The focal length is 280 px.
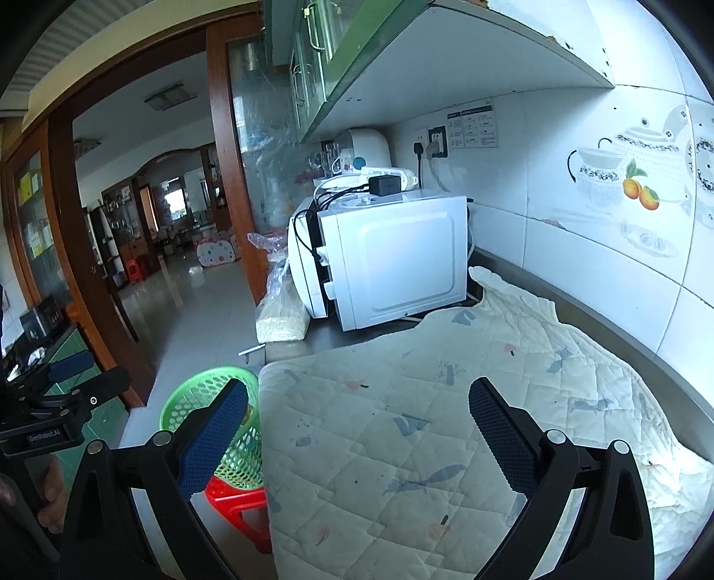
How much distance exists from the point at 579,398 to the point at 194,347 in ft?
7.79

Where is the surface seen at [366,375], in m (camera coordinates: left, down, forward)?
(-0.018, 0.119, 0.452)

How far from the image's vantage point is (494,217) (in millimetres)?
522

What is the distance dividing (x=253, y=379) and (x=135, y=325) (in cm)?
298.4

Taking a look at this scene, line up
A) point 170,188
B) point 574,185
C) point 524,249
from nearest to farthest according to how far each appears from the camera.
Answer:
point 574,185 < point 524,249 < point 170,188

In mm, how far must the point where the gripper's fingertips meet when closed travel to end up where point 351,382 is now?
324

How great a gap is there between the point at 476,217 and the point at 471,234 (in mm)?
45

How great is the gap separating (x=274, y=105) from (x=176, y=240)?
215.21 inches

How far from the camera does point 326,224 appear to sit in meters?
0.45

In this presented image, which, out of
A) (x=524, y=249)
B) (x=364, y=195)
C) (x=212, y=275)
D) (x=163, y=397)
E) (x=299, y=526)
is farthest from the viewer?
(x=212, y=275)

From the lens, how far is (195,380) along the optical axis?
1.933 ft

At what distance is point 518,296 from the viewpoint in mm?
408

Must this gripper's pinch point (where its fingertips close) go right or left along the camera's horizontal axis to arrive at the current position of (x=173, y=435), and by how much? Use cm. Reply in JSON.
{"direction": "left", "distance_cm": 5.9}

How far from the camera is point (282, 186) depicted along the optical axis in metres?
1.19

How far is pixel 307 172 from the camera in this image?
3.926ft

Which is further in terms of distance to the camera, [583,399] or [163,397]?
[163,397]

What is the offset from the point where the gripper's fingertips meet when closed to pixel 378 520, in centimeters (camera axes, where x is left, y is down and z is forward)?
(-2.4, 20.4, 10.6)

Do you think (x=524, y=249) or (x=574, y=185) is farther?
(x=524, y=249)

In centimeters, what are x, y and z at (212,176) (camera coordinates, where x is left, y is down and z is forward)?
(268.5, -240.0, 424.5)

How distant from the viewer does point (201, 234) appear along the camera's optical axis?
200.07 inches

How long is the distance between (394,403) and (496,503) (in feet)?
0.70

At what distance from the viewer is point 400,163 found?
33.03 inches

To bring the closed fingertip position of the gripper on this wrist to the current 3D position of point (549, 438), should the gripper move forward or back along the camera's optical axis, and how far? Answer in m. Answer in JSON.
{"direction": "back", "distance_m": 0.068}

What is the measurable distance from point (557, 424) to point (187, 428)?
0.42 meters

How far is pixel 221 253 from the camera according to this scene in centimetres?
379.5

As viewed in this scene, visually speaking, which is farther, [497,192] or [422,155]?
[422,155]

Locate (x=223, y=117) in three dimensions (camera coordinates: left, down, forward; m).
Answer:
(0.578, -0.819, 0.888)
